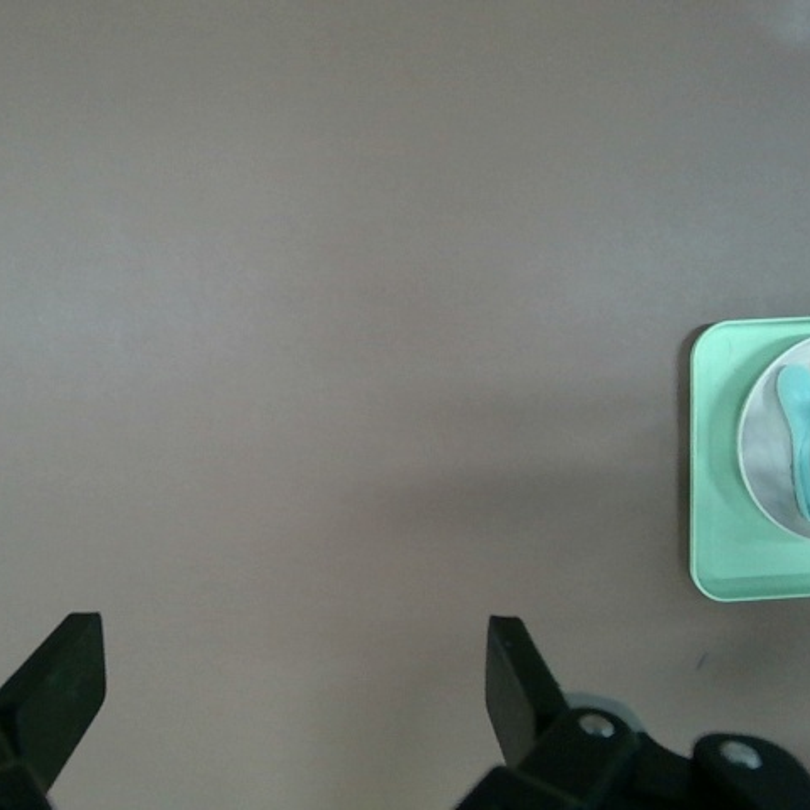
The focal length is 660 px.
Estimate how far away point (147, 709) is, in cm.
62.0
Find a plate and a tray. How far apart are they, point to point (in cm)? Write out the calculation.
Plate: pixel (765, 463), depth: about 59.9 cm
Tray: pixel (709, 508), depth: about 61.0 cm
Difference in the image plane: about 6.3 cm
Depth difference = 61.0 - 59.9 = 1.1 cm
Distance = sqrt(difference in the image plane^2 + depth difference^2) = sqrt(6.3^2 + 1.1^2) = 6.4 cm
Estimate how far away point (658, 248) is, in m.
0.591
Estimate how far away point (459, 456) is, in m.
0.604
